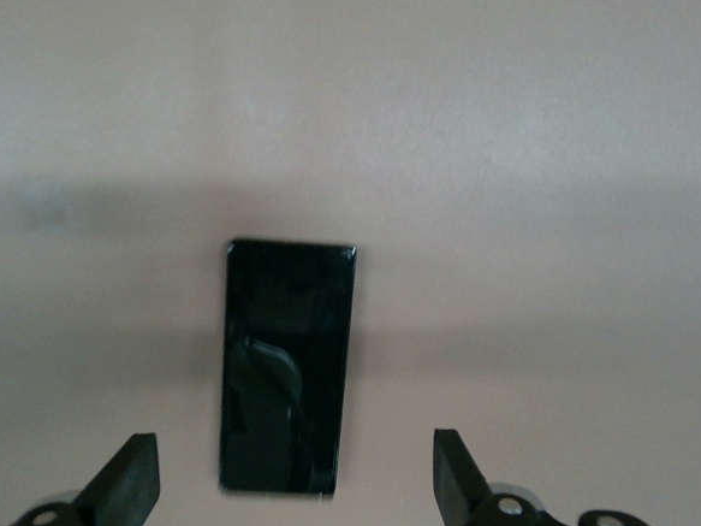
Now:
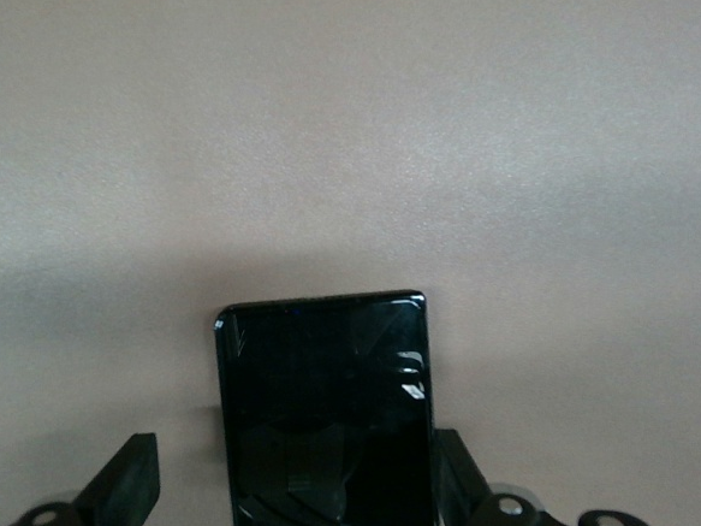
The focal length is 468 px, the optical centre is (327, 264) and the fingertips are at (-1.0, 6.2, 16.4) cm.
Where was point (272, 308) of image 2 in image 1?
[263, 244]
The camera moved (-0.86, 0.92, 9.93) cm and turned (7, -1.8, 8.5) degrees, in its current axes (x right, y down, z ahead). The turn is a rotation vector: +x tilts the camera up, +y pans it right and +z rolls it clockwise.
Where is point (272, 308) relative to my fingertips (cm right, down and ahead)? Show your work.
Same point in image 1: (263, 244)
Lens distortion: small
Corrected for the turn = (263, 244) rotated by (-7, 1.8, -8.5) degrees = (280, 310)
Disparity in x = 280 - 272 = 8 px, too small to triangulate
Depth ≈ 15.6 cm
Right of the camera = (x - centre x) × depth / focal length = (272 - 327) × 15.6 / 468 = -1.8 cm
Down from the camera = (y - centre y) × depth / focal length = (308 - 264) × 15.6 / 468 = 1.5 cm
From the fingertips = (right, down, depth) - fingertips = (-1.8, 1.5, 15.6) - (-1.0, 6.2, 16.4) = (-0.8, -4.7, -0.8) cm
Between the fingers? no
